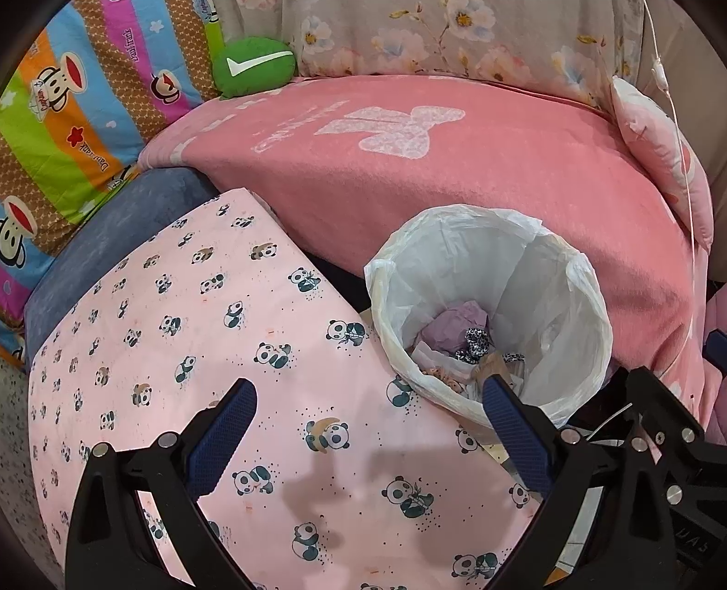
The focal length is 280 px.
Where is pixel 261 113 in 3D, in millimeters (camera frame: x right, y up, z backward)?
(-273, 482, -605)

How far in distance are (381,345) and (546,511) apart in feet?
0.613

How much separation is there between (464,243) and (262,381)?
0.278 meters

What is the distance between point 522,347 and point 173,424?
0.450 meters

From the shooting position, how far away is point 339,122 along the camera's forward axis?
46.6 cm

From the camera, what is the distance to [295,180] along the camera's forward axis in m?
0.430

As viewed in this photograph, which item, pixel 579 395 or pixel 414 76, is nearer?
pixel 579 395

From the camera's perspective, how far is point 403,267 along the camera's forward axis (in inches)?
11.86

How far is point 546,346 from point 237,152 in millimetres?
615

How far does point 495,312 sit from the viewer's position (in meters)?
0.400

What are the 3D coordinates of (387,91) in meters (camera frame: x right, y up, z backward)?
(0.059, 0.524, -0.591)

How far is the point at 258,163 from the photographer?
1.460 feet

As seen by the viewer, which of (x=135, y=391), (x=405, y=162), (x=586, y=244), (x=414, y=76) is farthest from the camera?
(x=414, y=76)

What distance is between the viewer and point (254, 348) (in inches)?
9.79

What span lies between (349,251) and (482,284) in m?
0.229

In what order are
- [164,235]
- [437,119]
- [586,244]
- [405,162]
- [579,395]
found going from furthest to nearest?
[437,119] → [164,235] → [405,162] → [586,244] → [579,395]

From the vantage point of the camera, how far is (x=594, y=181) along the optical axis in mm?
304

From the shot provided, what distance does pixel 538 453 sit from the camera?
6.1 cm

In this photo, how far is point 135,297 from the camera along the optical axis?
31.2 centimetres

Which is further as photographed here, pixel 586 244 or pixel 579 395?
pixel 586 244

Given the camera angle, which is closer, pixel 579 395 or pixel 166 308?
pixel 579 395

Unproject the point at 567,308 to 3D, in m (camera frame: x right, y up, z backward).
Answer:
(0.229, -0.015, -0.259)

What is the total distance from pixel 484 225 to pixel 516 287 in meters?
0.102
